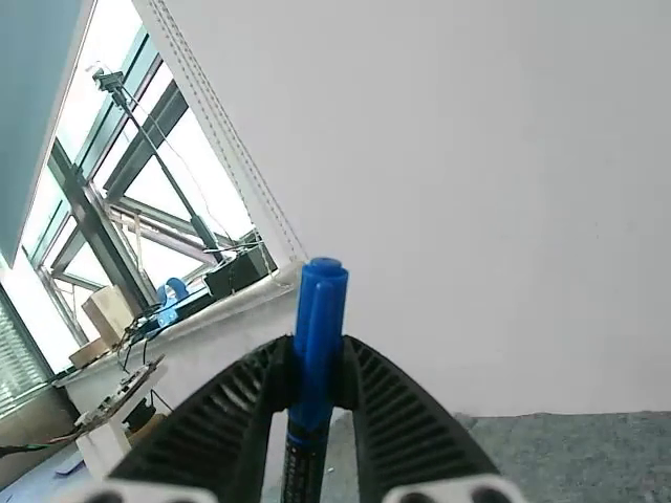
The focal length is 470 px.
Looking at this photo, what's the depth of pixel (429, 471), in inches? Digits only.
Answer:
3.2
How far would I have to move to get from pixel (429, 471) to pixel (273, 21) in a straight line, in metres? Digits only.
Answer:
0.540
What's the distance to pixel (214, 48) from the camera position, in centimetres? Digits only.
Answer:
59.9
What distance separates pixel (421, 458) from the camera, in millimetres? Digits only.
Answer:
85
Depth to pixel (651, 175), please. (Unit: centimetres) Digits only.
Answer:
36.7
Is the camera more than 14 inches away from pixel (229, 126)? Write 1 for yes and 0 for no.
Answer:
1
